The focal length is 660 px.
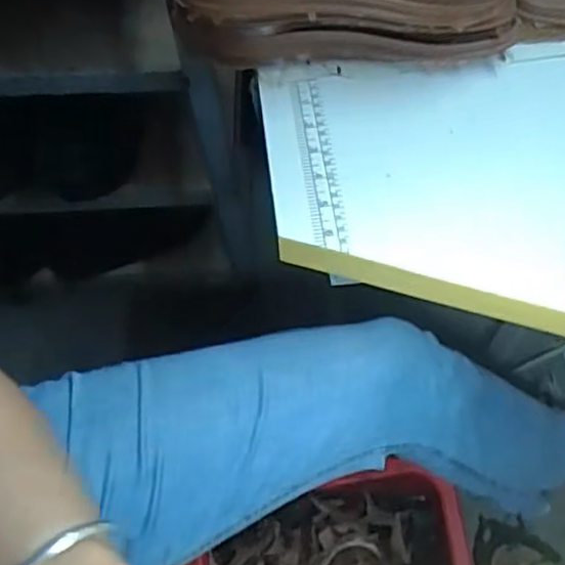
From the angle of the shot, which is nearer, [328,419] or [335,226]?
[335,226]

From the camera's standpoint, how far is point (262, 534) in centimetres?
100.0

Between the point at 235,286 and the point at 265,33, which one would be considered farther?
the point at 235,286

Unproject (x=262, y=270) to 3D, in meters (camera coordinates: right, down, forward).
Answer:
(-0.033, -0.023, 1.157)

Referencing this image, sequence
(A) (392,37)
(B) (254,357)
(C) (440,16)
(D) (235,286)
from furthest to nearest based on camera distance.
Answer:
(D) (235,286) > (B) (254,357) > (A) (392,37) > (C) (440,16)

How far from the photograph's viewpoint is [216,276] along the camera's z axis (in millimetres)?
1188

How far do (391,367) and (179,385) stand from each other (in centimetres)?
17.6

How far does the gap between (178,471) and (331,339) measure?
159 mm

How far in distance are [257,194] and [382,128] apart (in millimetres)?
460

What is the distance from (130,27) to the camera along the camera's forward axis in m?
0.752

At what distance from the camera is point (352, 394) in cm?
56.5

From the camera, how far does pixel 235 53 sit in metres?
0.536

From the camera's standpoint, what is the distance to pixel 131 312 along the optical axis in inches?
48.95

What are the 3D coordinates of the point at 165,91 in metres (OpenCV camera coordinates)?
(-0.133, -0.217, 0.739)

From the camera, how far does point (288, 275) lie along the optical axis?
1153 mm

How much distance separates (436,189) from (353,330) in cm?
14.5

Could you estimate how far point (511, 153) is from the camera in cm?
54.6

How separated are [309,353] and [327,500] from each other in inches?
19.24

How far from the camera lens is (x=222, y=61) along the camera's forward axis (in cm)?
54.9

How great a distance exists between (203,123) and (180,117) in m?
0.041

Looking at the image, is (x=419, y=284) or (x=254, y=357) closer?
(x=419, y=284)

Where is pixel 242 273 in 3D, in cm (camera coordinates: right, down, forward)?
(-6.8, -1.8, 117.2)

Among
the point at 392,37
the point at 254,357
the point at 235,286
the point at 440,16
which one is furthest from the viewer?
the point at 235,286
